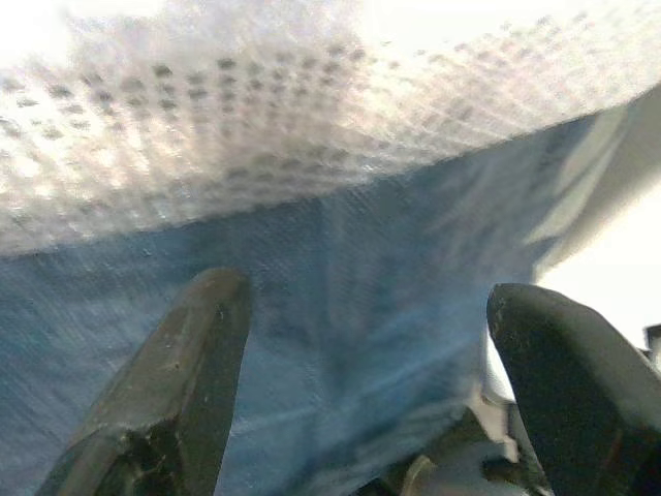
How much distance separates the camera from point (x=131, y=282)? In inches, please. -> It's roughly 6.0 inches from the lens.
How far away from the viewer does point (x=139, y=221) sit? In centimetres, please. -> 13.3 centimetres, roughly.
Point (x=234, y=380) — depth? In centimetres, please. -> Looks like 8.3 centimetres.
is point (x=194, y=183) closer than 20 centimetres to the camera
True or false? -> True.
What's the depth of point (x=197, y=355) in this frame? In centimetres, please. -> About 6.4 centimetres from the camera.
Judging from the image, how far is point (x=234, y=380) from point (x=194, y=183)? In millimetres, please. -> My estimate is 70 millimetres.
